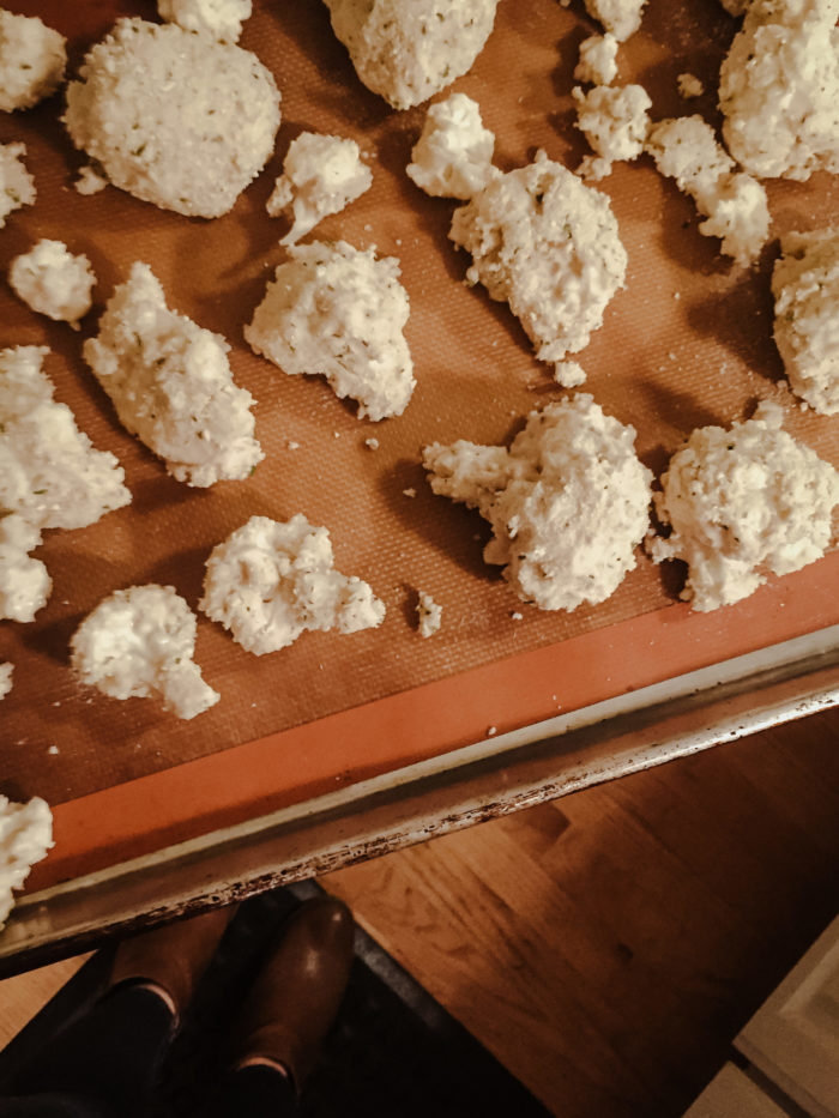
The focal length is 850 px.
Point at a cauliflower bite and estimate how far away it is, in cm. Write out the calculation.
Location: (555, 502)
Endpoints: (459, 440), (632, 567)
Size in pixels = √((632 − 459)² + (567 − 440)²) = 215 px
True size ≈ 5.6 cm
Depth = focal length × true size ÷ size in pixels = 850 × 5.6 ÷ 215 = 22.1 cm
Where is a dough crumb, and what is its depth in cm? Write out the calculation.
Location: (318, 181)
Endpoints: (279, 242), (352, 140)
Size in pixels = √((352 − 279)² + (242 − 140)²) = 125 px
True size ≈ 3.3 cm
Depth = focal length × true size ÷ size in pixels = 850 × 3.3 ÷ 125 = 22.4 cm
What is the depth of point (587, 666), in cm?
23.5
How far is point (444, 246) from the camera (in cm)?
23.3
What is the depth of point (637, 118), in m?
0.23
